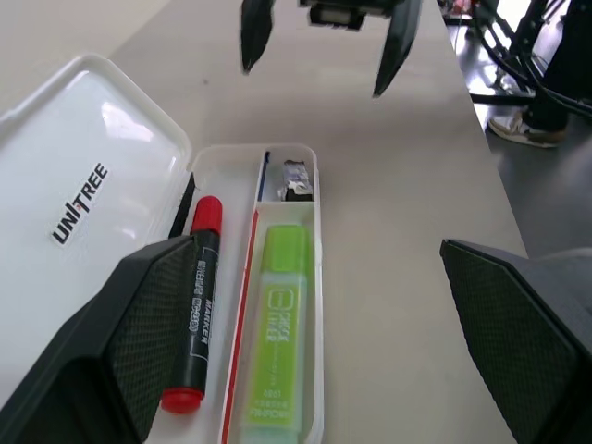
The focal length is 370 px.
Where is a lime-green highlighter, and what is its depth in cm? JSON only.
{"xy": [272, 412], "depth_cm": 14.5}
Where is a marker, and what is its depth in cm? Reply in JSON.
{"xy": [183, 395], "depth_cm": 15.0}
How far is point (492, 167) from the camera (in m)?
0.25
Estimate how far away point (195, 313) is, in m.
0.17
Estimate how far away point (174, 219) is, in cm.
20.7
